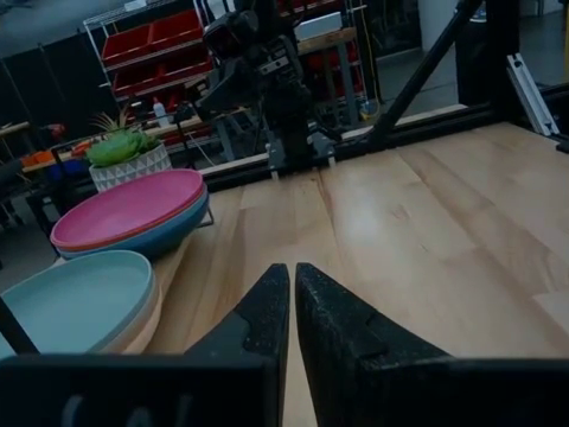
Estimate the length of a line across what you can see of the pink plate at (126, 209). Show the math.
Actual size ≈ 18.7 cm
Edges: (51, 240), (202, 180)
Size in pixels = √((202 − 51)² + (240 − 180)²) = 162 px
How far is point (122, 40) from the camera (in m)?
3.540
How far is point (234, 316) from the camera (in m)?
0.074
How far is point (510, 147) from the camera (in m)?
0.557
